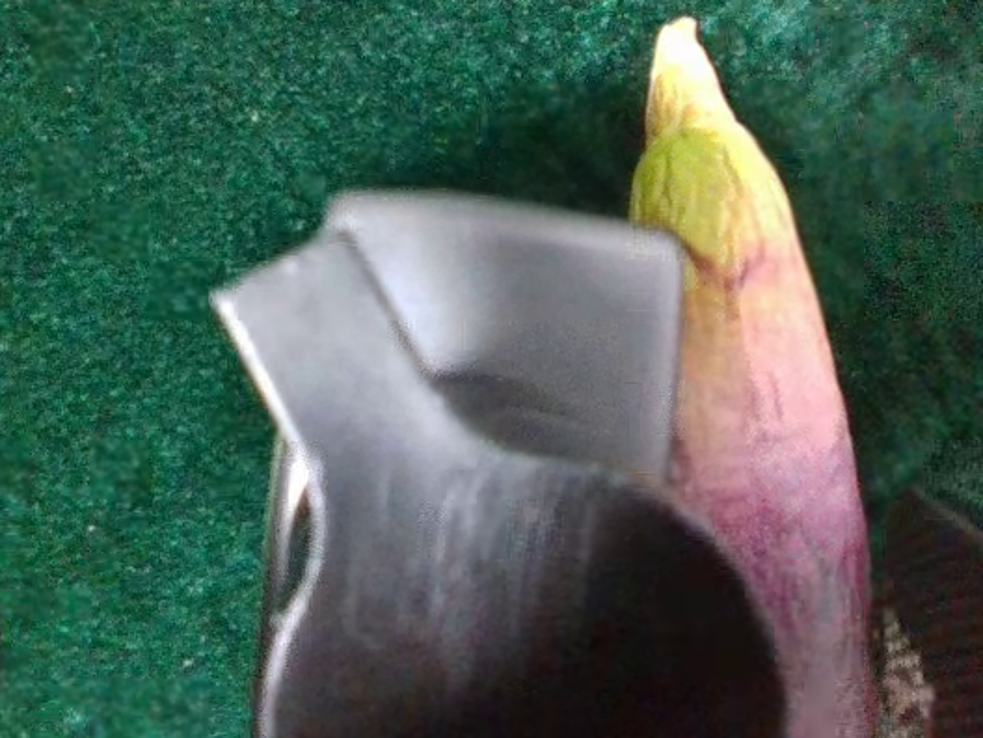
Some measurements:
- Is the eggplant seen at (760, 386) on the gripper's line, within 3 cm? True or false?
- false
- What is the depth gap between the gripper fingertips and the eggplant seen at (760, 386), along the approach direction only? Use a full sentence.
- Along where the gripper points, the separation between its tips and the eggplant seen at (760, 386) is 3.1 cm.
